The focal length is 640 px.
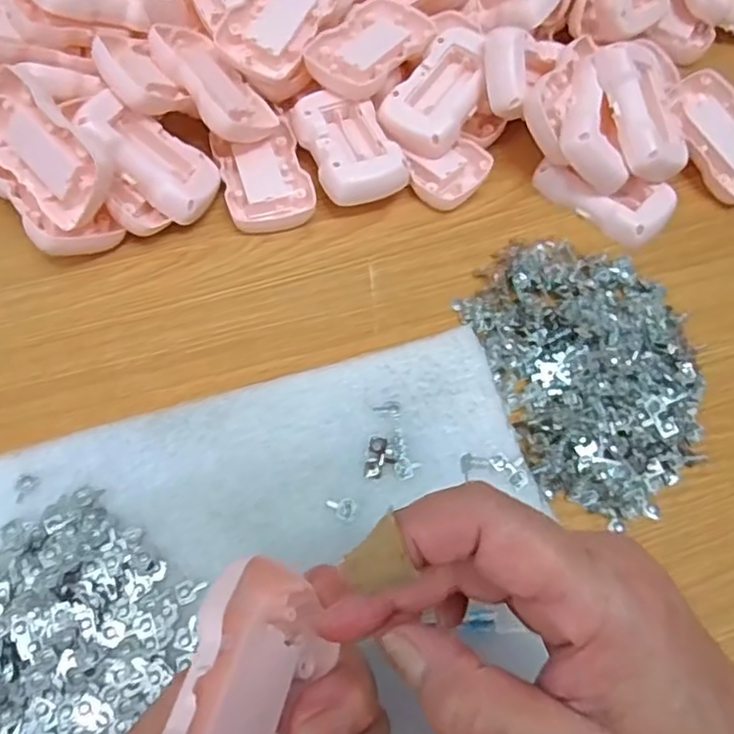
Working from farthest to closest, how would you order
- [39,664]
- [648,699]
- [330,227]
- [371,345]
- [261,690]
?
1. [330,227]
2. [371,345]
3. [39,664]
4. [261,690]
5. [648,699]

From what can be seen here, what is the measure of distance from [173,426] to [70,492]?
0.057 metres

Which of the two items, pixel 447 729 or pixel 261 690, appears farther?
pixel 261 690

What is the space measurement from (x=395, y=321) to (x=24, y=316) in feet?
0.703

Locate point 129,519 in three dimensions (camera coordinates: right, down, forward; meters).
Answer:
(-0.113, 0.073, 0.304)

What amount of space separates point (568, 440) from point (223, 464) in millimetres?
176

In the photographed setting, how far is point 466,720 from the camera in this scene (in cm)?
16.9

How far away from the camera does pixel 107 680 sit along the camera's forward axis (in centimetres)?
27.1

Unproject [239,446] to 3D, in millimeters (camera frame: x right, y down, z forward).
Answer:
(-65, 40, 324)

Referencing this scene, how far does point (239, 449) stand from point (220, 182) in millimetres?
179

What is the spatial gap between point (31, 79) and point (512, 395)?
1.033ft

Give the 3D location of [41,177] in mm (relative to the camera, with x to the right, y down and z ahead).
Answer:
(-185, -108, 359)

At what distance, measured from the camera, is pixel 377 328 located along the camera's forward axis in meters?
0.373

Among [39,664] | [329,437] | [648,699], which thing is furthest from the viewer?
[329,437]

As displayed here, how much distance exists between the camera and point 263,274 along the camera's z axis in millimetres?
387

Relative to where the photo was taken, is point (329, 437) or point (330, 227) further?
point (330, 227)

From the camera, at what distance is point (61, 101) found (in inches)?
14.65

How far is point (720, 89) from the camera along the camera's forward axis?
0.444 m

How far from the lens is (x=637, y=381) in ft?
1.139

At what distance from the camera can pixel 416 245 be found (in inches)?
16.03

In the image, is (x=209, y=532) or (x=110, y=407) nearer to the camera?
(x=209, y=532)

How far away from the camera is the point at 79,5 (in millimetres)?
404

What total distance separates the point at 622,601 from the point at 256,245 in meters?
0.298
